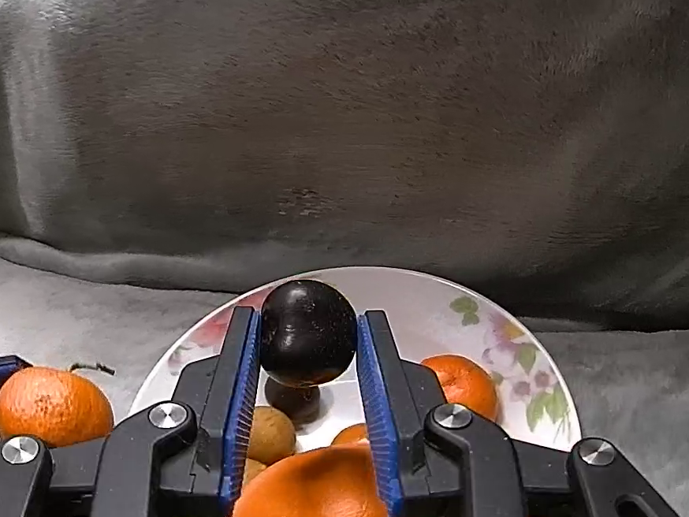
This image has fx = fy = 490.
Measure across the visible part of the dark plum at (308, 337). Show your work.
Physical size ≈ 2.7 cm
Opposite edges: (308, 279), (308, 387)
Size in the image = 387 - 279 = 108 px
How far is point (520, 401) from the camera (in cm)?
16.7
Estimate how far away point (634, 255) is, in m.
0.178
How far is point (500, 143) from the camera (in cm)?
17.2
